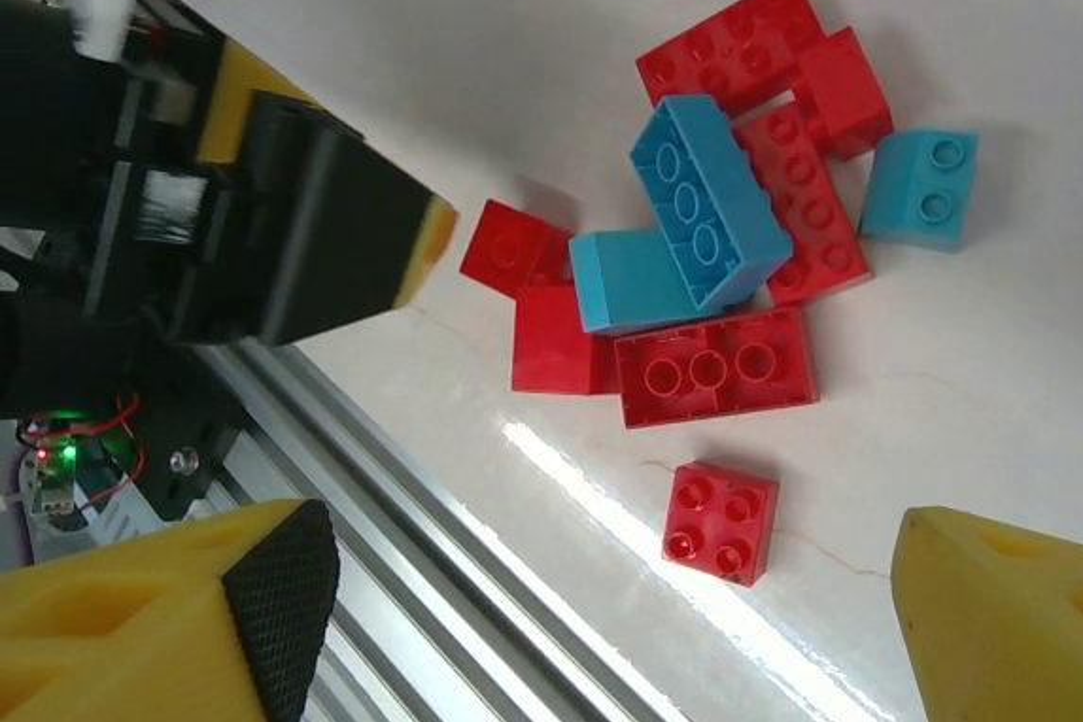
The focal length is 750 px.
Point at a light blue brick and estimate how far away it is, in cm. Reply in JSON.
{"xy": [728, 242], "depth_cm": 23.0}
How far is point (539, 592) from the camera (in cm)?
28.7
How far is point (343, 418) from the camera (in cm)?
34.1
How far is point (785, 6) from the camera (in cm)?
25.4
